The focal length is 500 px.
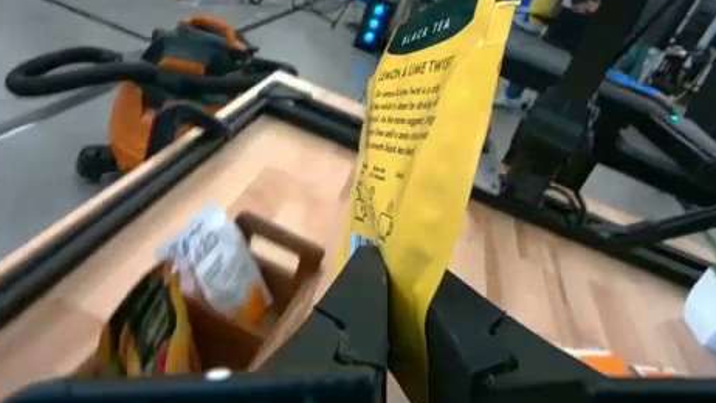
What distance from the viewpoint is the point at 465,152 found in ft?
0.263

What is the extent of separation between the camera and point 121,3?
3.253m

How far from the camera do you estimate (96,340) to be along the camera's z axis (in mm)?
313

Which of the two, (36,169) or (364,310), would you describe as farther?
(36,169)

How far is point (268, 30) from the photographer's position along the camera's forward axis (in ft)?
12.765

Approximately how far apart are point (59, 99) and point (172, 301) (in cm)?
220.5

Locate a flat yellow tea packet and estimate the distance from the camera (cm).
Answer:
(442,134), 8.4 cm

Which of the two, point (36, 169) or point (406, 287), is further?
point (36, 169)

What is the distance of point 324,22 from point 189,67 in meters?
3.347

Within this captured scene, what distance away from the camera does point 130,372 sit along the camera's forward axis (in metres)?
0.233

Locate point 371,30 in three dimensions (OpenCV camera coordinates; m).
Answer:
(0.115, -1.507, 4.361)

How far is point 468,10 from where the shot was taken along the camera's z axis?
0.090 meters

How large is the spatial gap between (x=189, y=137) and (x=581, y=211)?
1.680 feet

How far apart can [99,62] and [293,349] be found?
179.6 cm

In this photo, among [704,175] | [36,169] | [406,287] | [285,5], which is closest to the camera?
[406,287]

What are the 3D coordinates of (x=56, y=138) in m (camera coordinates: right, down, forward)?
(-1.138, -0.237, 1.866)

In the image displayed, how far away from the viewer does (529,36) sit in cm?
109.5

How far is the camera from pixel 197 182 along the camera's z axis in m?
0.490
